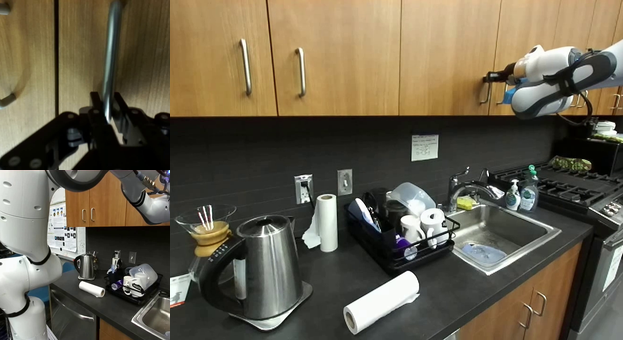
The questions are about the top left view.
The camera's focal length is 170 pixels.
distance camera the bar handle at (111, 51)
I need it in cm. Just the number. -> 14.2
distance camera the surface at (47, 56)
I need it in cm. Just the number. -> 17.6
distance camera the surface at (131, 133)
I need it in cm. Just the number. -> 11.4
